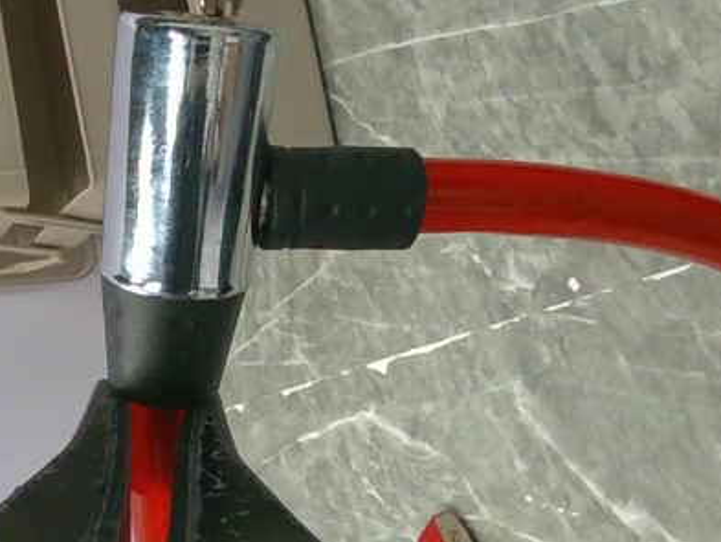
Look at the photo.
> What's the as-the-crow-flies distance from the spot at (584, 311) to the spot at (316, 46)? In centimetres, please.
27.6 centimetres.
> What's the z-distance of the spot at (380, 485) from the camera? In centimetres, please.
57.4 centimetres.
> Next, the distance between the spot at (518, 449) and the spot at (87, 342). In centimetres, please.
43.7 centimetres.
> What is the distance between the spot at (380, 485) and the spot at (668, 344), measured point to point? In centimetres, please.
24.0 centimetres.
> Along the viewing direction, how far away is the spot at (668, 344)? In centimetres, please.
41.1 centimetres.
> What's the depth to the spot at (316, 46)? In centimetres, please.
58.8 centimetres.
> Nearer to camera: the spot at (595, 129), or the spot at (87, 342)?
The spot at (595, 129).
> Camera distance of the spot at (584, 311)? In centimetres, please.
44.4 centimetres.
